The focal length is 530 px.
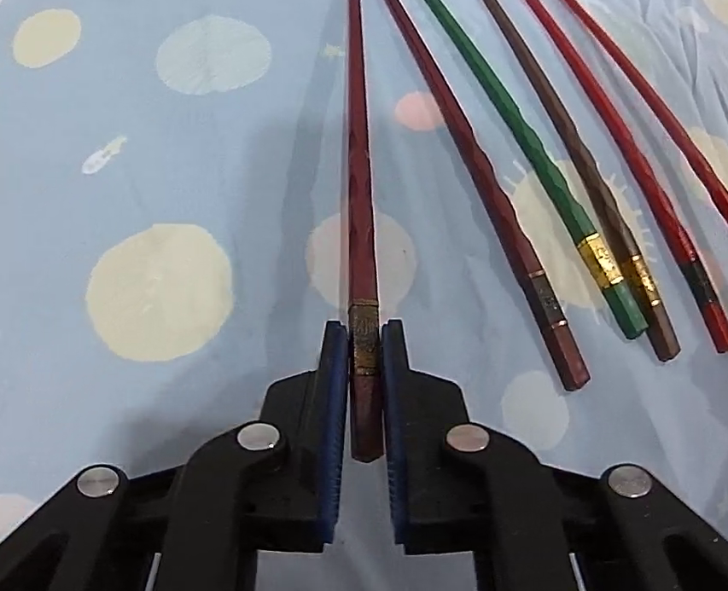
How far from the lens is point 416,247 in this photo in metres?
0.170

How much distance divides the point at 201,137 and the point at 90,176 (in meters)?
0.043

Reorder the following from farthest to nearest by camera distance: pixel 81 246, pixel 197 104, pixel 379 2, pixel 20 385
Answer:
1. pixel 379 2
2. pixel 197 104
3. pixel 81 246
4. pixel 20 385

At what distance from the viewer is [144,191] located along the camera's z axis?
164 millimetres

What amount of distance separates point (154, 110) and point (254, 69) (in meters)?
0.043

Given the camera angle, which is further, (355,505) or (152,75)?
(152,75)

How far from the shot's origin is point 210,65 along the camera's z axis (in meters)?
0.187

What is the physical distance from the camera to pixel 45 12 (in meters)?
0.184

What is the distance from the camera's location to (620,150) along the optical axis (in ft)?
0.660

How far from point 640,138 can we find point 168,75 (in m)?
0.204

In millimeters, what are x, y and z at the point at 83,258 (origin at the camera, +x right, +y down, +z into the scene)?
(-89, -9, 151)

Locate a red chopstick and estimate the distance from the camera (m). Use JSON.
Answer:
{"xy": [612, 118], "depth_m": 0.202}

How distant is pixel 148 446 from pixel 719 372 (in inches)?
7.77

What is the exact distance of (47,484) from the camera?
0.123 metres

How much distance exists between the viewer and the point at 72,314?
144 mm

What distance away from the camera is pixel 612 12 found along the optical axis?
0.776 ft

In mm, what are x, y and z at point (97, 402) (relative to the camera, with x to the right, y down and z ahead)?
(-75, 33, 135)

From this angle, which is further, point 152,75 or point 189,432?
point 152,75

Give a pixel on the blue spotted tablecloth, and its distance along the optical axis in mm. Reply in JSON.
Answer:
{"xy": [20, 156], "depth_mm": 160}
